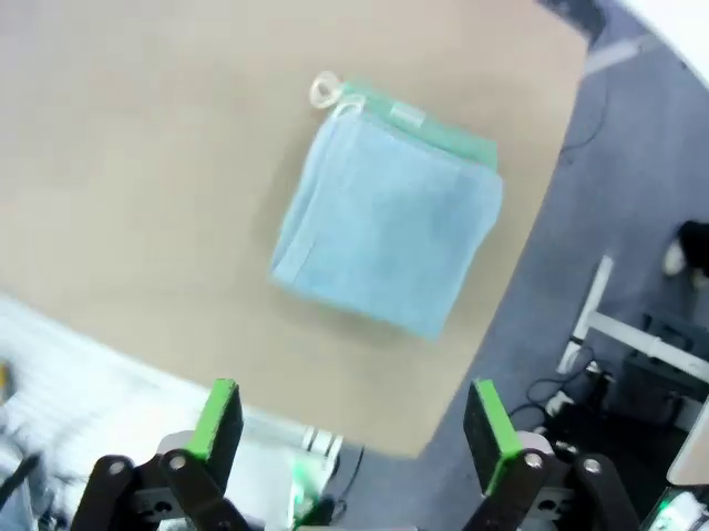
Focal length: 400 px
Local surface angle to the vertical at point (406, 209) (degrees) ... 86°
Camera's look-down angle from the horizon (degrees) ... 79°
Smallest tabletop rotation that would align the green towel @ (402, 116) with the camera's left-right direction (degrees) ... 22°
